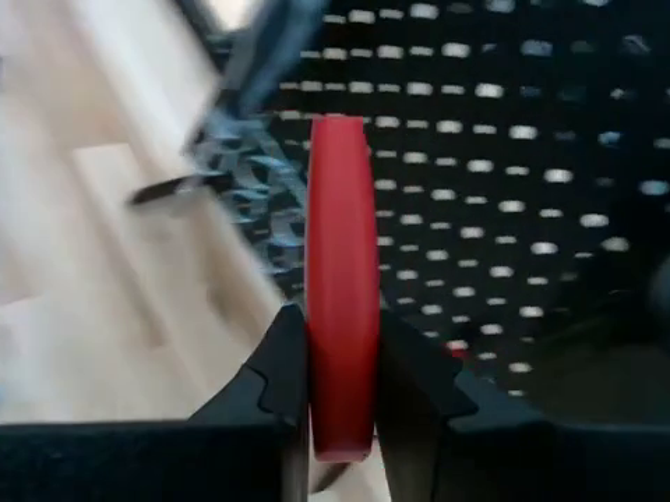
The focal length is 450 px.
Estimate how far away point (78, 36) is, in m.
0.420
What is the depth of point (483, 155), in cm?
22.4
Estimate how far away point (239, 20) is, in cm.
55.0
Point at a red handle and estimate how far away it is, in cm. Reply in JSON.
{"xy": [341, 244], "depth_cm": 9.1}
